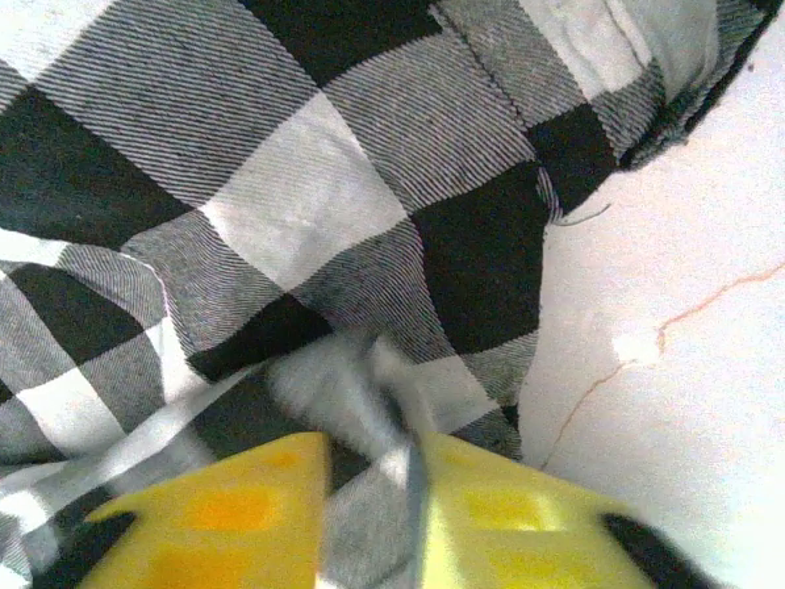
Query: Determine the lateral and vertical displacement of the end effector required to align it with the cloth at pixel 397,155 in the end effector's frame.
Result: Right: 0.3 inches, up: 1.5 inches.
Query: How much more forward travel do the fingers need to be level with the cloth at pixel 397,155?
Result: 2.5 inches.
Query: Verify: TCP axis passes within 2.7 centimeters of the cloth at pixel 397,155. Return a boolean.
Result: False
